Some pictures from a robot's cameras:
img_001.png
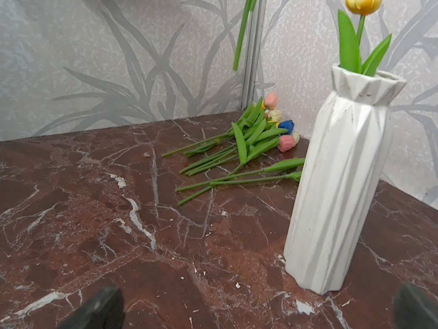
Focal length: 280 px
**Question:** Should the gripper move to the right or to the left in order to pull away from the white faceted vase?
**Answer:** left

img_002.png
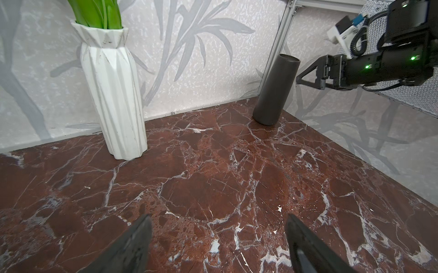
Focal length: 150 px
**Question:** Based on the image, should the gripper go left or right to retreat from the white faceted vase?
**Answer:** right

